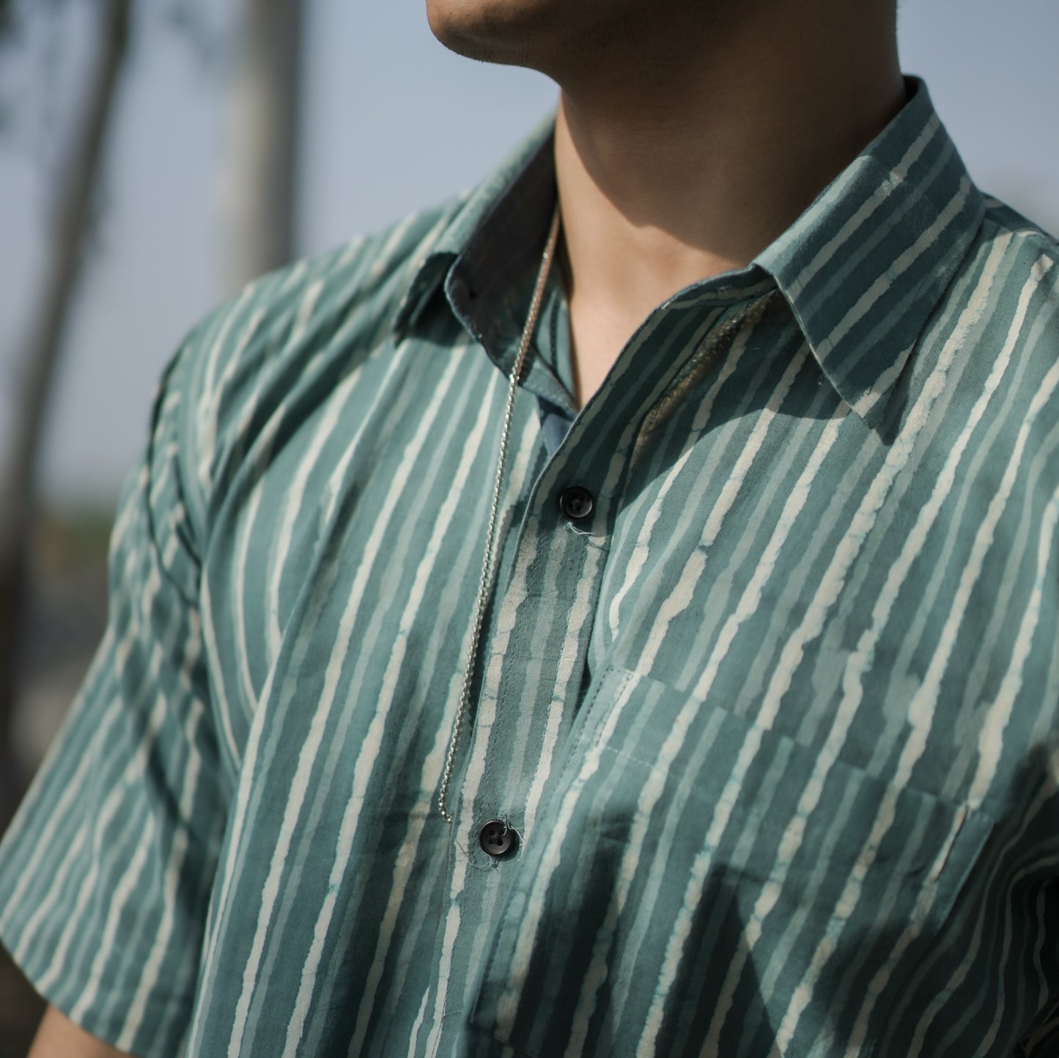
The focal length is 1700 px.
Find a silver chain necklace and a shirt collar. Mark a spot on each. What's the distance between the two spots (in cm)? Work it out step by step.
Silver chain necklace: at (492, 517), depth ≈ 53.0 cm
Shirt collar: at (814, 264), depth ≈ 51.4 cm
Offset in the image plane ≈ 12.4 cm
Depth offset = 53.0 - 51.4 = 1.6 cm
Straight-line distance = sqrt(offset in the image plane^2 + depth offset^2) = sqrt(12.4^2 + 1.6^2) = 12.5 cm
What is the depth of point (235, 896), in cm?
52.0
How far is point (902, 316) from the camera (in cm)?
51.4
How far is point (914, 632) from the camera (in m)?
0.480
